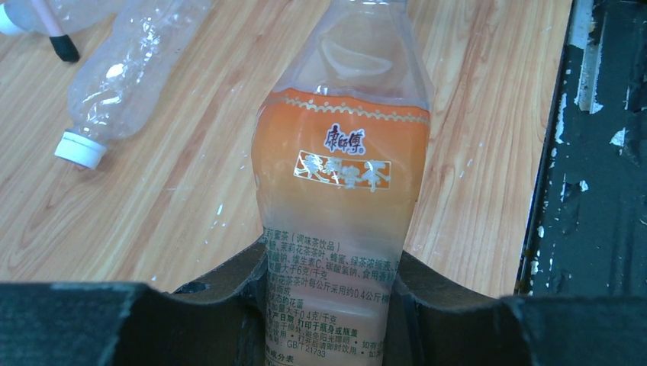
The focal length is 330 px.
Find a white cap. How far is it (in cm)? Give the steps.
Pixel: (79, 150)
Endpoints: (76, 163), (86, 138)
Span in the image = sqrt((86 - 76)^2 + (163 - 138)^2) = 27 px
Real span: about 2.1 cm
Depth = focal length * real span / span in the image = 330 * 2.1 / 27 = 25.7 cm
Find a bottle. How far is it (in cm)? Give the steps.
Pixel: (340, 142)
Endpoints: (255, 183), (420, 183)
Span in the image = 420 - 255 = 165 px
Real span: about 4.1 cm
Depth = focal length * real span / span in the image = 330 * 4.1 / 165 = 8.2 cm
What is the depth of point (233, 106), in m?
0.29
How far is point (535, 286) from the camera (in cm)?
19.6
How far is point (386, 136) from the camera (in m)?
0.08
